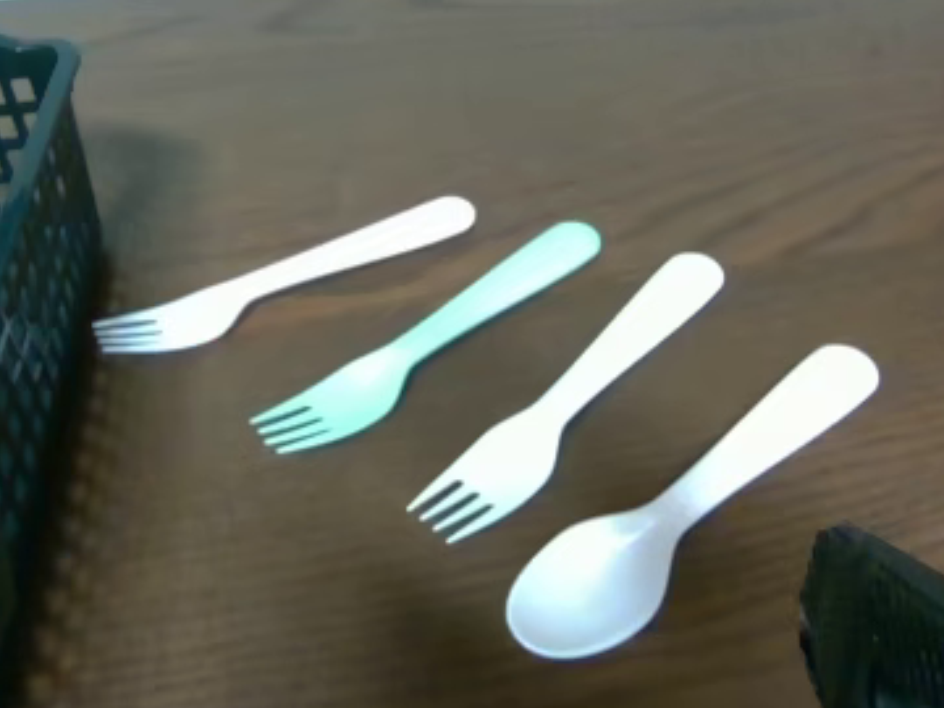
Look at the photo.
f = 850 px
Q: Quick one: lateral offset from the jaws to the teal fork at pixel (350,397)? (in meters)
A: 0.018 metres left.
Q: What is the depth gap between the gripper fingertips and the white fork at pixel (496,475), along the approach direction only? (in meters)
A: 0.146 metres.
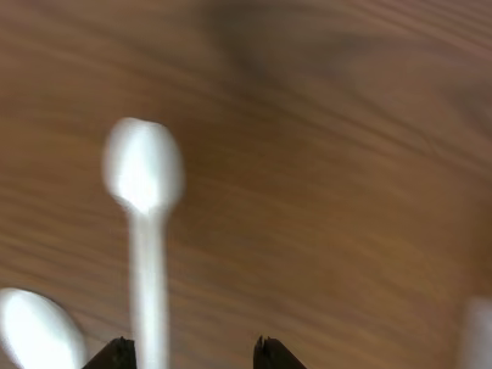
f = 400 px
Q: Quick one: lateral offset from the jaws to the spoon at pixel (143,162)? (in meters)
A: 0.031 metres left.
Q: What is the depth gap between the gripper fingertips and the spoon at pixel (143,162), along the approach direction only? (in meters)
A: 0.184 metres.
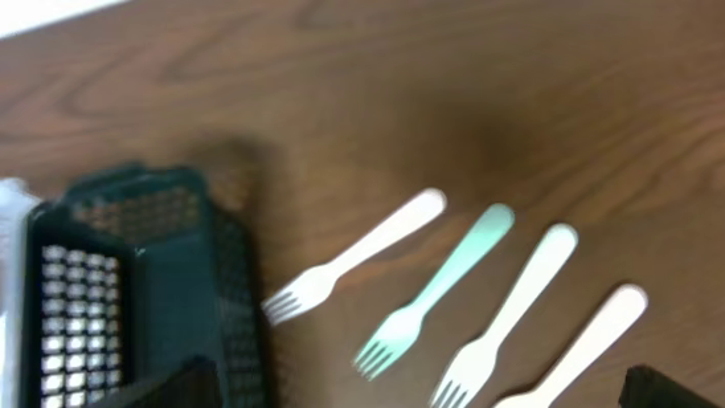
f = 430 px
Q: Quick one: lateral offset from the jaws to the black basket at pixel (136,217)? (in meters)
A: 0.205 metres left.
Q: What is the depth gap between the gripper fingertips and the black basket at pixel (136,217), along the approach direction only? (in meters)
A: 0.214 metres.
